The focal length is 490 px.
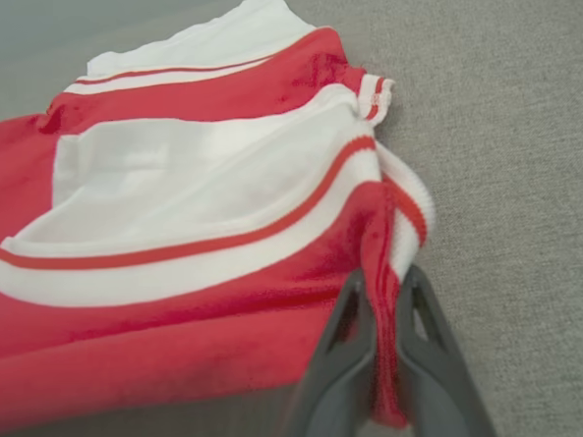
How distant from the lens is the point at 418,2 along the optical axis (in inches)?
11.29

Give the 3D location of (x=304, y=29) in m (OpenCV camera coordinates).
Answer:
(0.009, -0.108, 0.286)

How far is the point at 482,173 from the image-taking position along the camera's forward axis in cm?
17.6

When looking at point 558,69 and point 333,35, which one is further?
point 333,35

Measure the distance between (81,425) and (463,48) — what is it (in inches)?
8.98

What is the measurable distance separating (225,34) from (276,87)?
0.291ft

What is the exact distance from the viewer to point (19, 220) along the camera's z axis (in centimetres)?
24.4

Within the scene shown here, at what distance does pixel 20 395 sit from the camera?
0.457ft

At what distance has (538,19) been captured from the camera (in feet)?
0.768

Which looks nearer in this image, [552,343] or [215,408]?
[552,343]

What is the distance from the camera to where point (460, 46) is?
0.775ft

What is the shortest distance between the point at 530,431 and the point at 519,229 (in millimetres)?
67

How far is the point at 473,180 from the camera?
0.575 feet

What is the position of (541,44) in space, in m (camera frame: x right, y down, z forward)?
(0.118, -0.083, 0.217)

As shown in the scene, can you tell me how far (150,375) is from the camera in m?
0.131

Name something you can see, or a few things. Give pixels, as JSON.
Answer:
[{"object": "garment", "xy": [132, 214]}]

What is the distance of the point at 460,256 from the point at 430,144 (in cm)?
5.7

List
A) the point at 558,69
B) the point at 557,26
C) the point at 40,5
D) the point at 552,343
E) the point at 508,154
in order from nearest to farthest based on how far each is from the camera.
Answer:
the point at 552,343 < the point at 508,154 < the point at 558,69 < the point at 557,26 < the point at 40,5
